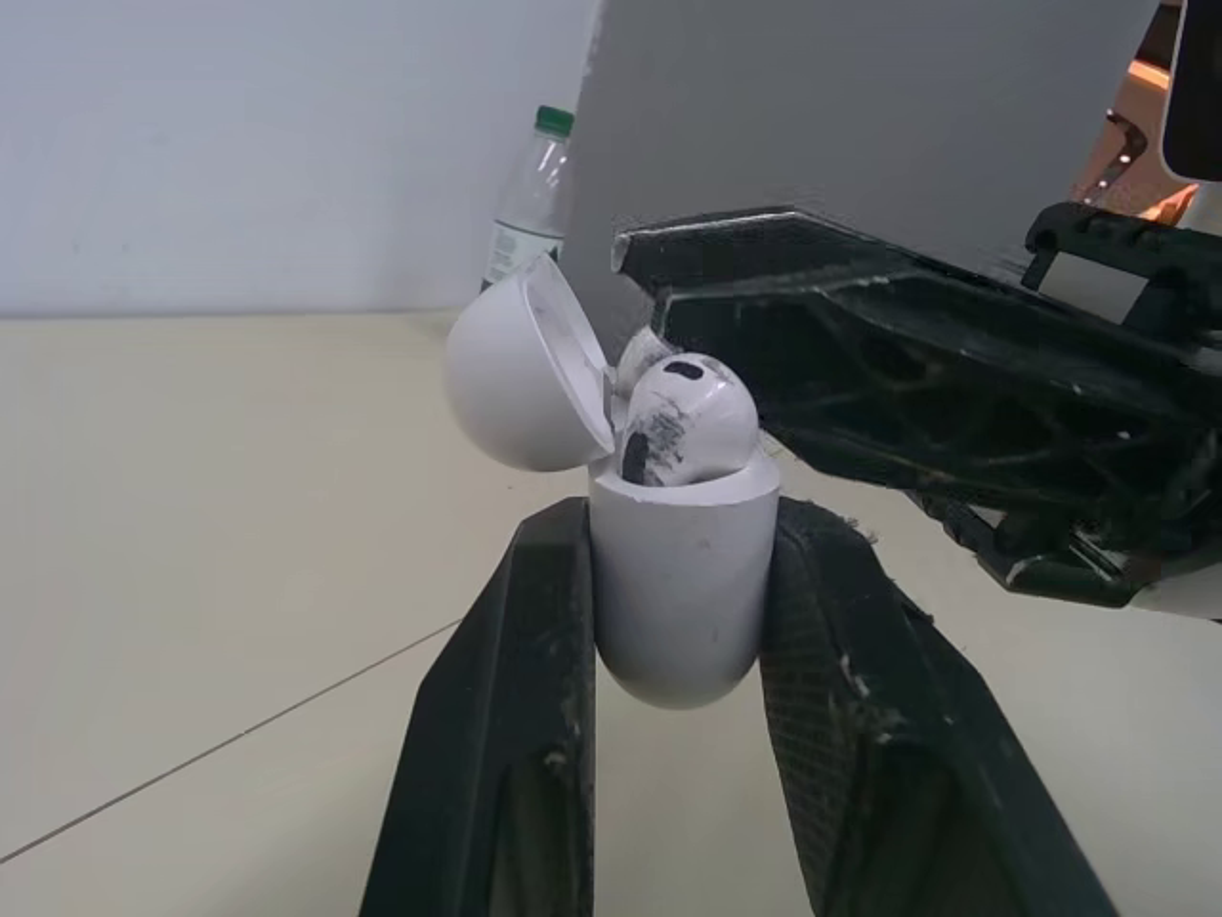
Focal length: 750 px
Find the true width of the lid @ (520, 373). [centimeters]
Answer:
Around 1.8 cm
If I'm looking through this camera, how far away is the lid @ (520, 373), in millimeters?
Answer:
Around 73 mm
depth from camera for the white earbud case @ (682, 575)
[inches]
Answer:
Around 2.9 in
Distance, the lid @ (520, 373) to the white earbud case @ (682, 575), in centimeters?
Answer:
Around 2.5 cm
